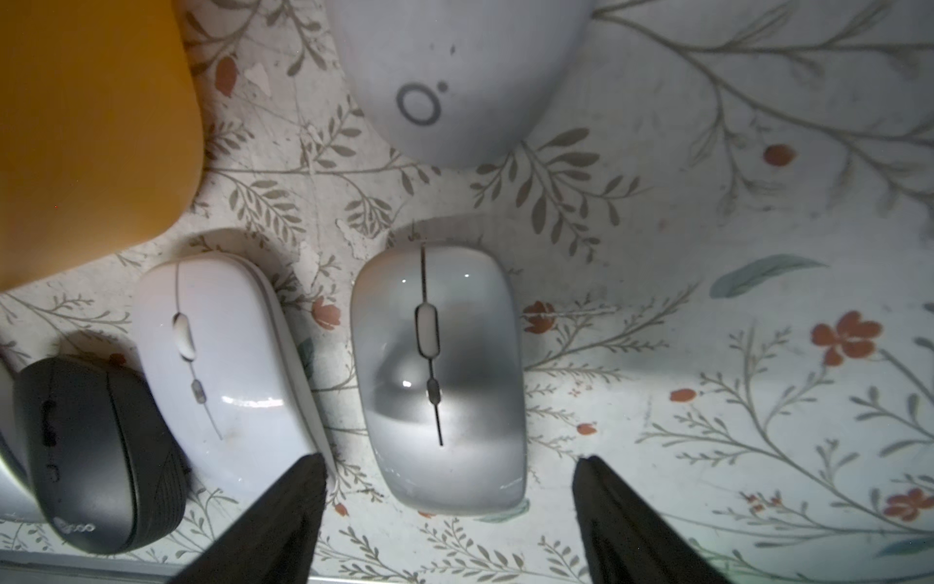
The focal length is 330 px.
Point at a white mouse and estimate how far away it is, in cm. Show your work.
Position in the image: (219, 354)
Edges: (158, 407), (299, 358)
Size in pixels = √((299 − 158)² + (407 − 358)²) = 149 px
Actual size ≈ 5.7 cm
Distance = focal length × actual size / size in pixels = 330 × 5.7 / 149 = 12.6 cm
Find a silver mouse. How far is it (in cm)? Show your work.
Position in the image: (433, 307)
Edges: (359, 387), (522, 373)
Size in pixels = √((522 − 359)² + (387 − 373)²) = 164 px
Actual size ≈ 5.7 cm
Distance = focal length × actual size / size in pixels = 330 × 5.7 / 164 = 11.5 cm
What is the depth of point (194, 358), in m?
0.118
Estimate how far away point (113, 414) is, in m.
0.142
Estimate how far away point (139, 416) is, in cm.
14.9
